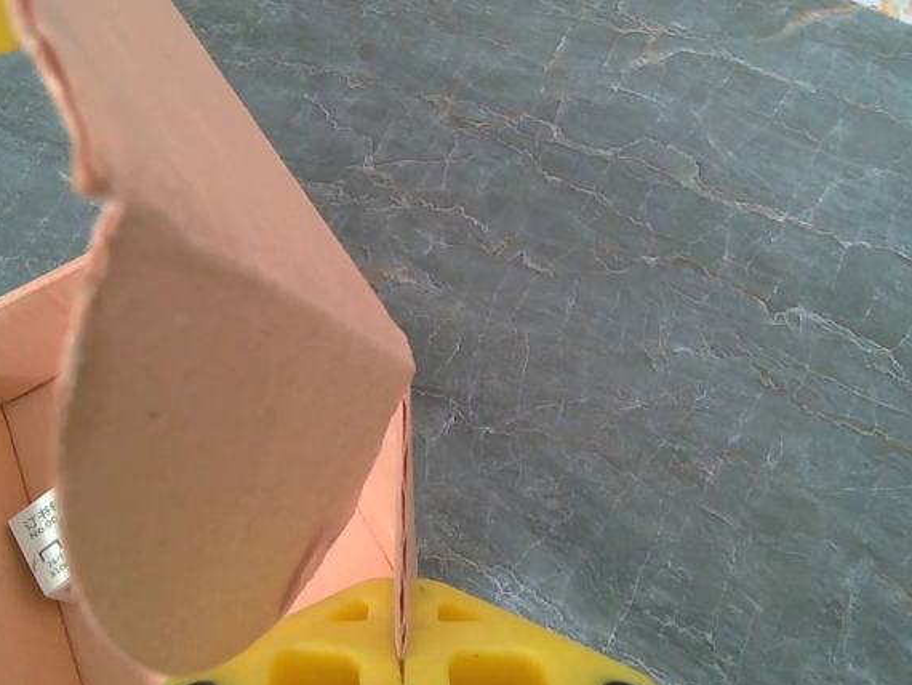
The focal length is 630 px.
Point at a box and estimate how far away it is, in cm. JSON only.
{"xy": [204, 376], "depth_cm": 4.6}
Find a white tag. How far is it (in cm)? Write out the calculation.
Location: (37, 524)
Edges: (31, 505), (47, 596)
Span in the image = √((47 - 31)² + (596 - 505)²) = 92 px
Actual span ≈ 2.8 cm
Distance from the camera = focal length · actual span / span in the image = 630 · 2.8 / 92 = 19.2 cm
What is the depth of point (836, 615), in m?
0.174
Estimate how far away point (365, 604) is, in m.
0.083
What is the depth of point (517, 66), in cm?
28.6
